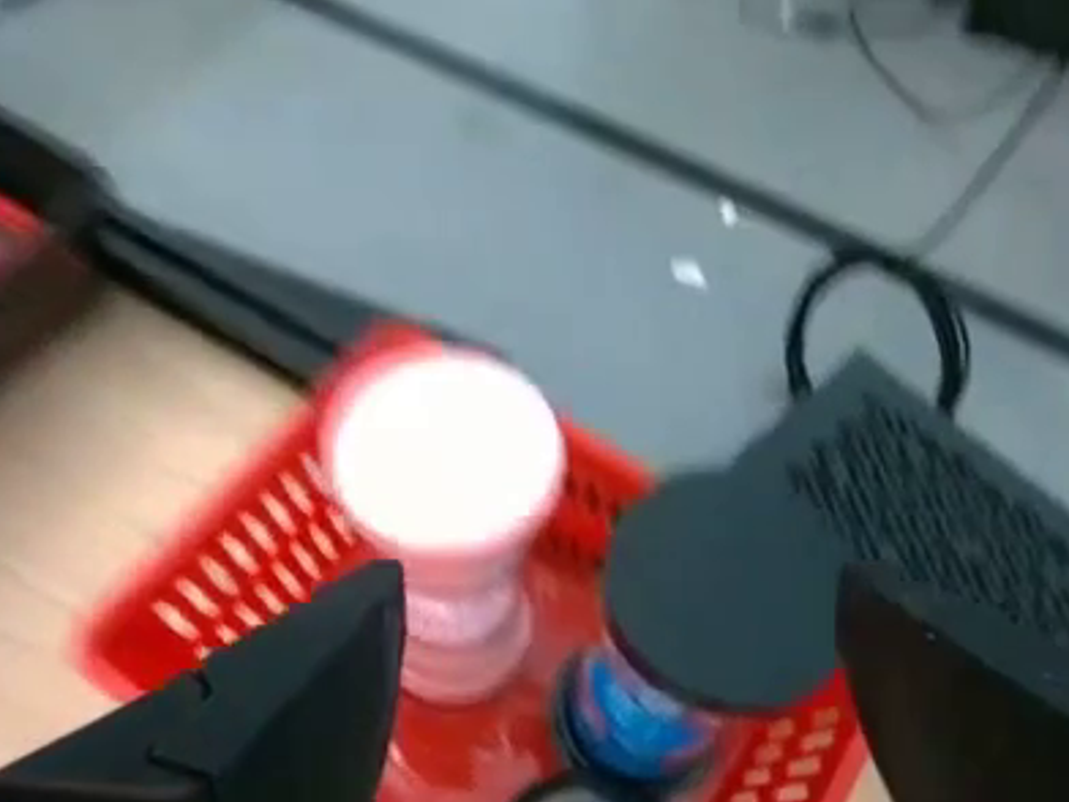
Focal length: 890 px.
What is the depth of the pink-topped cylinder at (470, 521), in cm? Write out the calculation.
Real size ≈ 3.7 cm
Edge pixels: (347, 521), (546, 521)
Size in the image = 546 - 347 = 199 px
Distance from the camera = focal length × real size / size in the image = 890 × 3.7 / 199 = 16.5 cm
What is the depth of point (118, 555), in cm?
26.2
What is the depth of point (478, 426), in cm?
17.3
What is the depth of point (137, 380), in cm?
29.4
